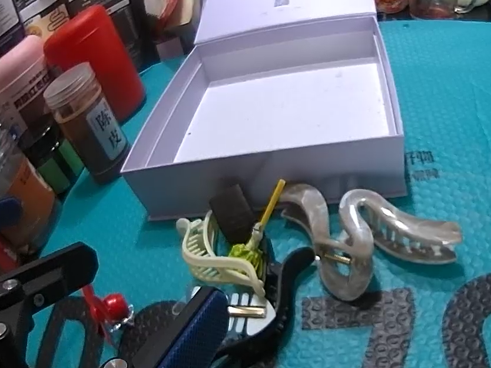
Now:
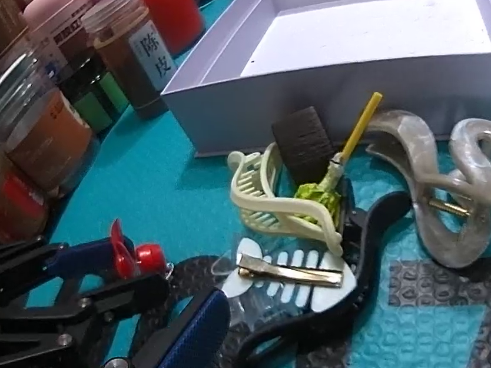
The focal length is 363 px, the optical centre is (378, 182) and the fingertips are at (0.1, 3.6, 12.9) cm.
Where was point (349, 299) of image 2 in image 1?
[272, 326]
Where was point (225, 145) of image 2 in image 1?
[172, 210]
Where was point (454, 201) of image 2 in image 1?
[342, 253]
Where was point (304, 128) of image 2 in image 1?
[233, 203]
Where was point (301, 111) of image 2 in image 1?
[230, 188]
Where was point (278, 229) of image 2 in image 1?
[219, 279]
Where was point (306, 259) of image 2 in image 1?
[240, 299]
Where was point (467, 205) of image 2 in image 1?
[350, 257]
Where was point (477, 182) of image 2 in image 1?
[356, 240]
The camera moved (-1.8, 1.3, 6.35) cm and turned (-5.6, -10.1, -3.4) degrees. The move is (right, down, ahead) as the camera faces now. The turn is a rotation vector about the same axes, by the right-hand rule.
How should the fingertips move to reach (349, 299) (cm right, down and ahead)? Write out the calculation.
Match in image 1: (272, 326)
Lens distortion: too large to triangulate
Depth ≈ 13.7 cm
Right of the camera ≈ -1.1 cm
Down from the camera ≈ 4.6 cm
Offset = (right, down, depth) - fingertips = (-1.1, 4.6, 13.7) - (0.1, 3.6, 12.9) = (-1.2, 1.0, 0.8) cm
Between the fingers? maybe
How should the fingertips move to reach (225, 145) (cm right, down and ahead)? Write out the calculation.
Match in image 1: (172, 210)
Lens distortion: too large to triangulate
Depth ≈ 22.6 cm
Right of the camera ≈ -10.2 cm
Down from the camera ≈ -2.5 cm
Offset = (right, down, depth) - fingertips = (-10.2, -2.5, 22.6) - (0.1, 3.6, 12.9) = (-10.3, -6.1, 9.7) cm
Between the fingers? no
